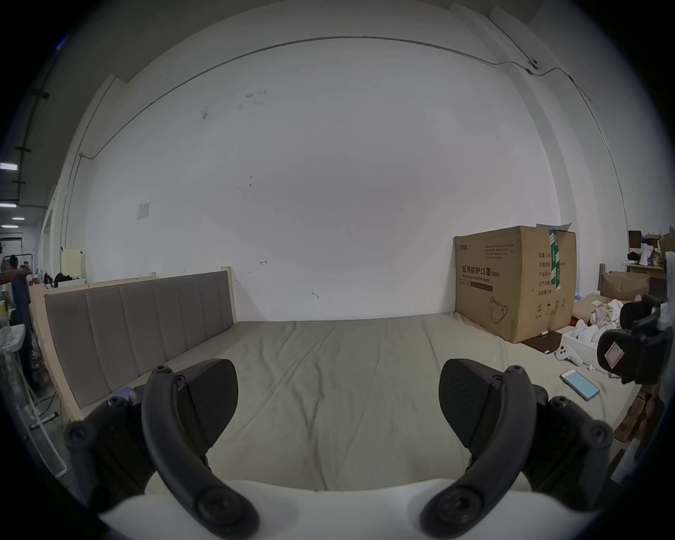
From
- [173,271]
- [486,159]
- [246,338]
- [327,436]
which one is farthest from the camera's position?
[173,271]

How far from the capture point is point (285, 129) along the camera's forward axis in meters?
1.188

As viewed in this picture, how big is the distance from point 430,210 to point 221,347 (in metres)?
1.443

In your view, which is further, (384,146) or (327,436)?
(384,146)

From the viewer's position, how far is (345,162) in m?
1.186

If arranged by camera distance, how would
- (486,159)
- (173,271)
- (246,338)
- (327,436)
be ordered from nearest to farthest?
(327,436) → (246,338) → (486,159) → (173,271)

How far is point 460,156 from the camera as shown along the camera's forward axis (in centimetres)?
113.0

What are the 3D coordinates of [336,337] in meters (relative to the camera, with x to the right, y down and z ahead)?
(-0.006, 0.325, 0.938)

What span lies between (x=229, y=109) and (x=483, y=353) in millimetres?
2341

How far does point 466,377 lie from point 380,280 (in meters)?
1.179

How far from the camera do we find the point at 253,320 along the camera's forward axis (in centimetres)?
128.1

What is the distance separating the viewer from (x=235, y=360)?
0.694 m

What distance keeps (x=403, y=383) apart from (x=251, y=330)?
2.903 ft

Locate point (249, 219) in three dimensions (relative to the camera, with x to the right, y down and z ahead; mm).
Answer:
(-596, -349, 1240)

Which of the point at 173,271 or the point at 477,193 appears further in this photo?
the point at 173,271

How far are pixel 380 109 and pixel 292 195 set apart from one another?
0.934 metres

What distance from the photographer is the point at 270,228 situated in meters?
1.238

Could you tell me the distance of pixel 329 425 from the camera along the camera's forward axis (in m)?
0.372

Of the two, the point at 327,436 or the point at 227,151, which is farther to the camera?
the point at 227,151

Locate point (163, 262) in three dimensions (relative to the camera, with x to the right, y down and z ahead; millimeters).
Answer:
(-1488, -72, 1283)

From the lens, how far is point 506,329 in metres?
0.665

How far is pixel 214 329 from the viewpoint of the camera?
0.993 m

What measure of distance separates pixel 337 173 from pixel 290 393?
3.981 feet
